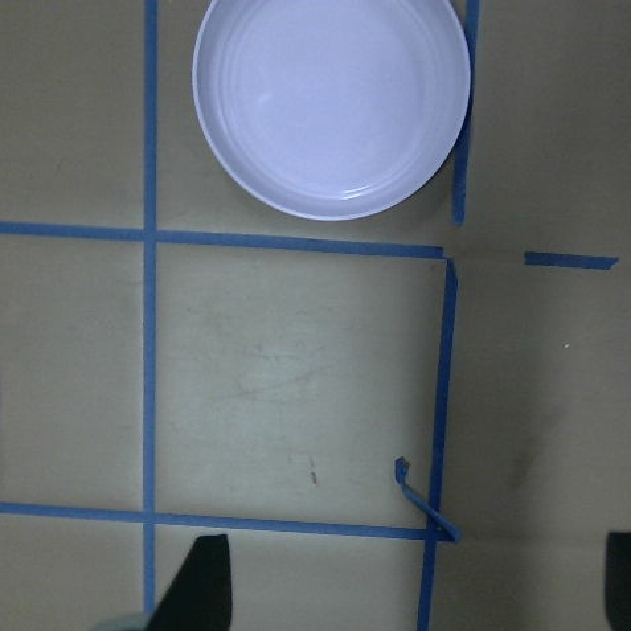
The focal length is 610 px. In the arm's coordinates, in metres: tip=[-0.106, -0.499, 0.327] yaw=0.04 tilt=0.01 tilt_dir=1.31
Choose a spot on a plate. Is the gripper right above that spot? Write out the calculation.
Plate: at (331, 102)
Where the gripper would land: (391, 345)
Gap right in the picture: about -0.041 m
Gap up in the picture: about 0.191 m
Picture right, in the arm's axes = (cos(yaw), sin(yaw)) = (cos(0.04), sin(0.04)) = (0.999, 0.040)
Picture up, in the arm's axes = (-sin(yaw), cos(yaw)) = (-0.040, 0.999)
Move = gap right * picture right + gap up * picture up = -0.041 * (0.999, 0.040) + 0.191 * (-0.040, 0.999) = (-0.049, 0.189) m
Target = tip + move = (-0.106, -0.499) + (-0.049, 0.189) = (-0.155, -0.310) m
Length of the move = sqrt((-0.049)^2 + 0.189^2) = 0.195 m
Lined up (within 0.02 m)? 0.195 >= 0.02, so no
